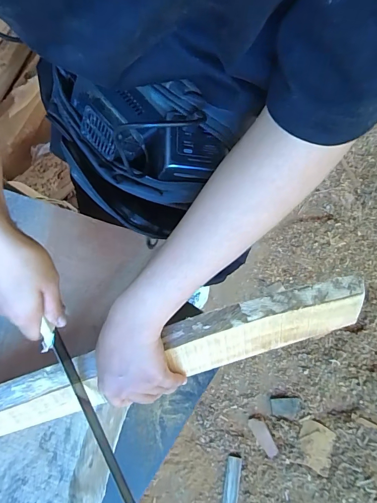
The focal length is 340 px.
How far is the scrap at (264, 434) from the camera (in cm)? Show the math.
Edge pixels: (252, 416), (273, 457)
Real size ≈ 14.0 cm
Size in pixels = sqrt((273 - 252)^2 + (457 - 416)^2) = 46 px
Depth = focal length * real size / size in pixels = 340 * 14.0 / 46 = 103.5 cm
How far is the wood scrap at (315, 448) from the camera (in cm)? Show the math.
Edge pixels: (318, 422), (318, 473)
Real size ≈ 15.3 cm
Size in pixels = 473 - 422 = 51 px
Depth = focal length * real size / size in pixels = 340 * 15.3 / 51 = 102.0 cm
